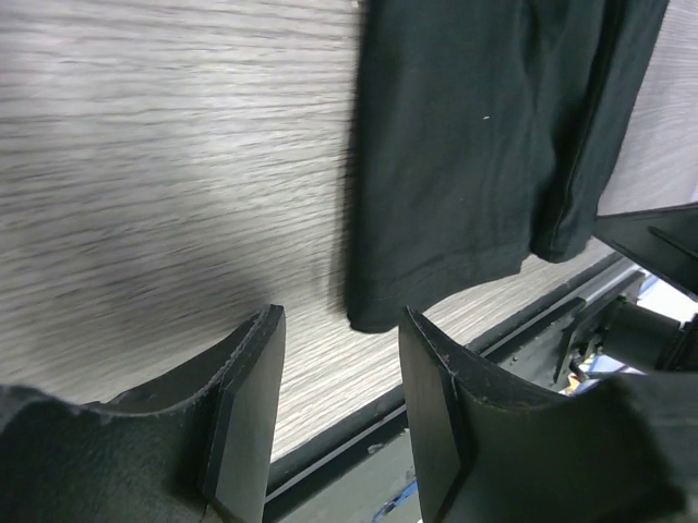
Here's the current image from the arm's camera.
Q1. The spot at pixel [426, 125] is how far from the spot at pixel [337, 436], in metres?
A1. Somewhere around 0.155m.

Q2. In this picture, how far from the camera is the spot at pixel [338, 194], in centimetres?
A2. Close to 15.4cm.

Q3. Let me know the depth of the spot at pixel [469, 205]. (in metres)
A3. Estimated at 0.197m.

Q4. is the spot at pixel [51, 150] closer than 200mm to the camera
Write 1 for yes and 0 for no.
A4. 1

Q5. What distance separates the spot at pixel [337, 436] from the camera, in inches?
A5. About 8.6in.

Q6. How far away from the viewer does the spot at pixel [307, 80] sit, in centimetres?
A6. Roughly 12.9cm.

